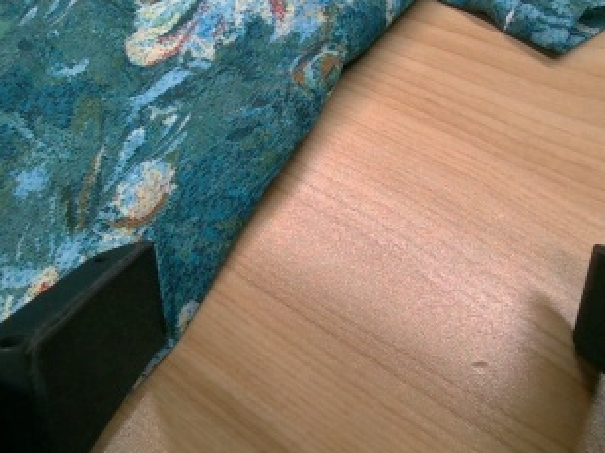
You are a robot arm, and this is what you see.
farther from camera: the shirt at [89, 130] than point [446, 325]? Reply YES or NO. YES
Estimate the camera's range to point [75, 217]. 11.4 cm
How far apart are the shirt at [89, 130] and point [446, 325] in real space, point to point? 10.9 cm
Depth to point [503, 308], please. 9.6 cm
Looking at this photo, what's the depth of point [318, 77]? 11.7 cm
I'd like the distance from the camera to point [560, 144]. 11.6 cm
